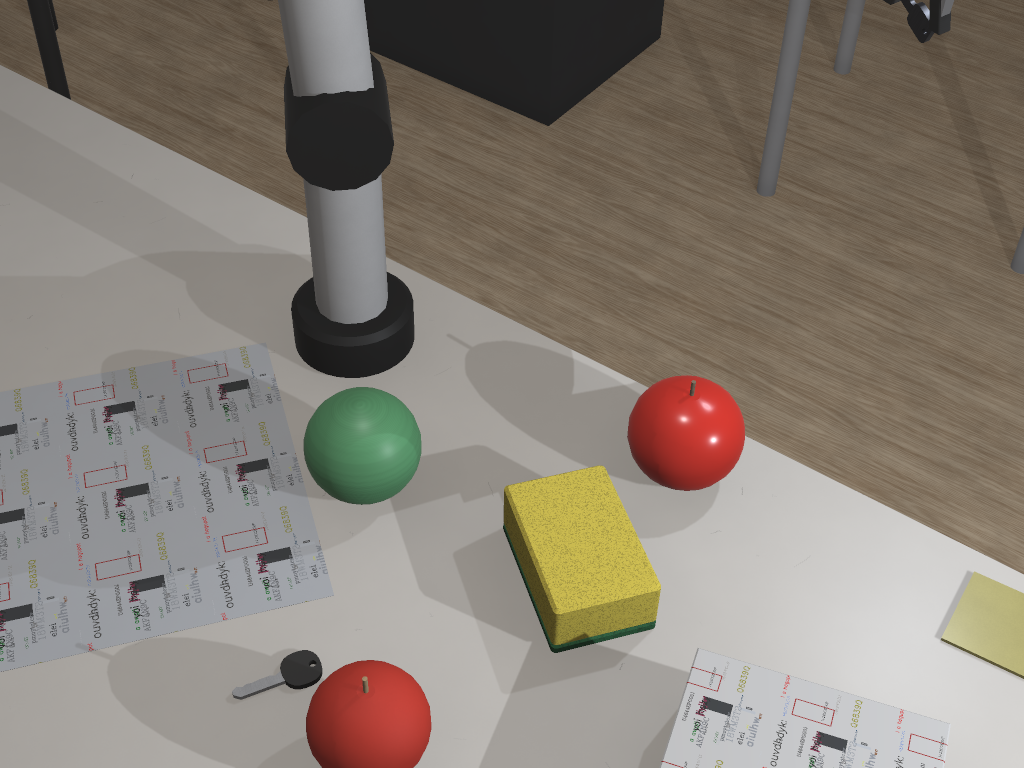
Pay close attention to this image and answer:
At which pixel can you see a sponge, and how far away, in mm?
(580, 558), 747 mm

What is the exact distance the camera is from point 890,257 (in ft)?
6.639

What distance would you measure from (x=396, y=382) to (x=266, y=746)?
264 mm

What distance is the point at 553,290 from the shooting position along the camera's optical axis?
1958 millimetres

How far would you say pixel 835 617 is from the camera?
30.27 inches

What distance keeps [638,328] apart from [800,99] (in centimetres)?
63.4

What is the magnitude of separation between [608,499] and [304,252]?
1.056 ft

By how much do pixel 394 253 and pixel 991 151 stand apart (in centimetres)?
95.2

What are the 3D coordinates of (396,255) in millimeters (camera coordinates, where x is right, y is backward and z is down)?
(-163, -2005, -181)

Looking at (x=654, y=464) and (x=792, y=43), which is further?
(x=792, y=43)

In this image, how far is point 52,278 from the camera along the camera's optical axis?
3.136 ft

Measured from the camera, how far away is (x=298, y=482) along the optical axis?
0.830 m

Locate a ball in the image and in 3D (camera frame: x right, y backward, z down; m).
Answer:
(362,445), at (-0.081, -0.773, 0.033)

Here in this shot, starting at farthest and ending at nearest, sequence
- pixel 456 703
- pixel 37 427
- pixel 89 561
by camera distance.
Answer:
pixel 37 427 → pixel 89 561 → pixel 456 703

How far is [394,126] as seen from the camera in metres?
2.231

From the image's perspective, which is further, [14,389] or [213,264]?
[213,264]

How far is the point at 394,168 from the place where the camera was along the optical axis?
2152 mm

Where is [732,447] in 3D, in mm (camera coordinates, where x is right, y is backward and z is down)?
(124, -799, 36)

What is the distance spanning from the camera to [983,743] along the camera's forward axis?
2.346ft
